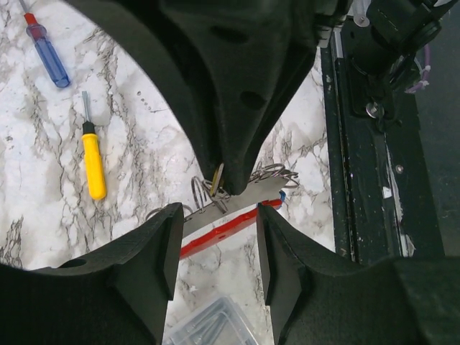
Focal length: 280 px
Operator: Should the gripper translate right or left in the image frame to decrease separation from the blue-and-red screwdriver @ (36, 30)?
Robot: Left
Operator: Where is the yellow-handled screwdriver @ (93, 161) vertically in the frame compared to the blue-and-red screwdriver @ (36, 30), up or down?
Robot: Down
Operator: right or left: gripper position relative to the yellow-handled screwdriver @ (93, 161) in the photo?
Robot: Right
